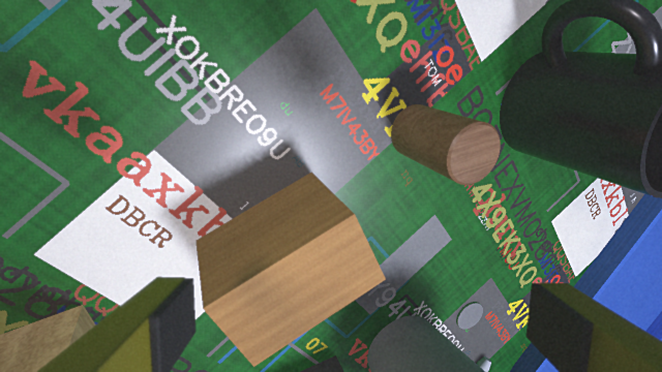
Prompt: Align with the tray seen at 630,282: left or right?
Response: Right

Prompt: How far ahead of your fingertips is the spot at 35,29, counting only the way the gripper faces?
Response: ~47 millimeters

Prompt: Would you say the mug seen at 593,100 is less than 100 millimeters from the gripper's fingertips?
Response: No

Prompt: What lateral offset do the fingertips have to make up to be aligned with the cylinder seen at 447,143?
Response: 43 millimeters to the right

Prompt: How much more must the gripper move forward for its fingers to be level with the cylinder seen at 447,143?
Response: ~68 millimeters

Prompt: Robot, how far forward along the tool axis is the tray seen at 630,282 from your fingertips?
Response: ~247 millimeters

